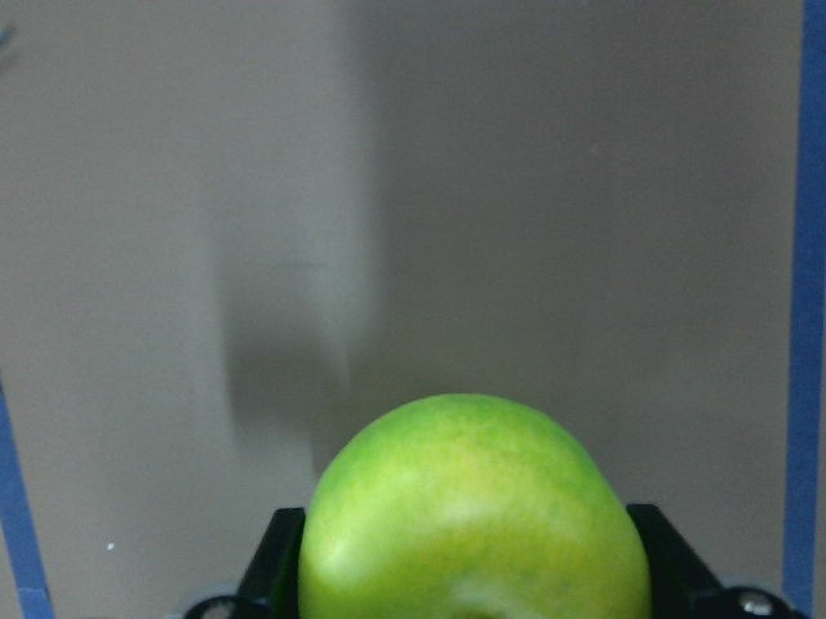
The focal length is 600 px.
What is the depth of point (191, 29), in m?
0.151
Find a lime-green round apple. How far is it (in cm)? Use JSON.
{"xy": [462, 508], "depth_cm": 10.6}
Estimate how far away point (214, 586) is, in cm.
16.9
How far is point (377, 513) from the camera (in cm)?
10.9
